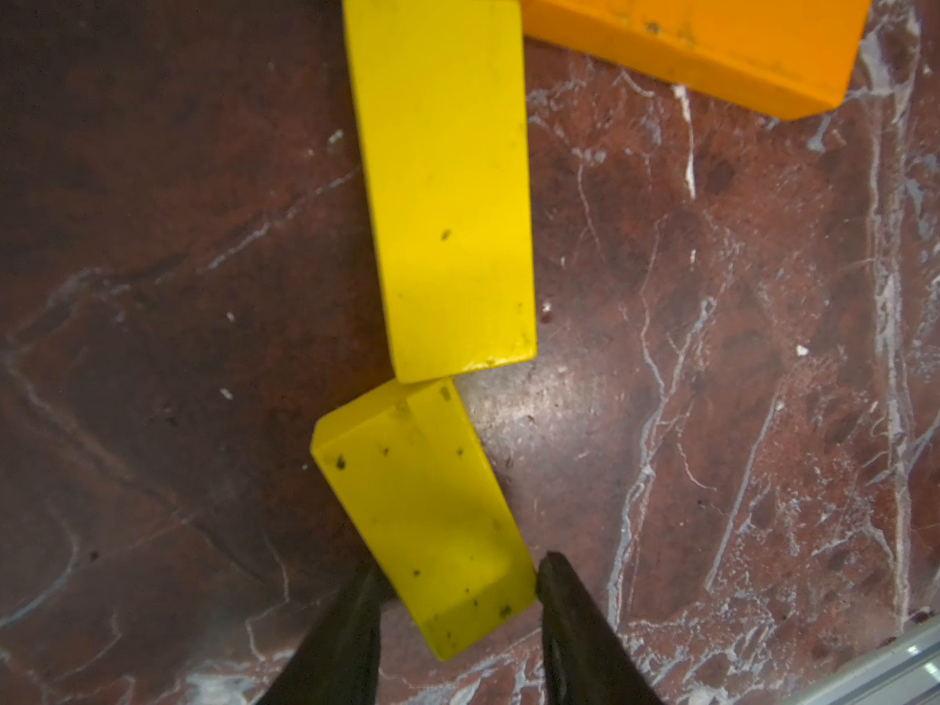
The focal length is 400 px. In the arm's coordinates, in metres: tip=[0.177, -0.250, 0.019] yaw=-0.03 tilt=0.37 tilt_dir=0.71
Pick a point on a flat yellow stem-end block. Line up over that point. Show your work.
Flat yellow stem-end block: at (425, 519)
Going straight down, the gripper lands at: (461, 573)
Offset right in the picture ≈ -0.010 m
Offset up in the picture ≈ 0.019 m
Picture right, in the arm's axes = (cos(yaw), sin(yaw)) = (cos(-0.03), sin(-0.03)) = (1.000, -0.030)
Picture up, in the arm's axes = (-sin(yaw), cos(yaw)) = (0.030, 1.000)
Move = offset right × picture right + offset up × picture up = -0.010 × (1.000, -0.030) + 0.019 × (0.030, 1.000) = (-0.009, 0.019) m
New position = tip + move = (0.177, -0.250) + (-0.009, 0.019) = (0.168, -0.231) m
Length of the move = √((-0.009)² + 0.019²) = 0.021 m
Lined up before moving (within 0.02 m)? 0.021 ≥ 0.02, so no
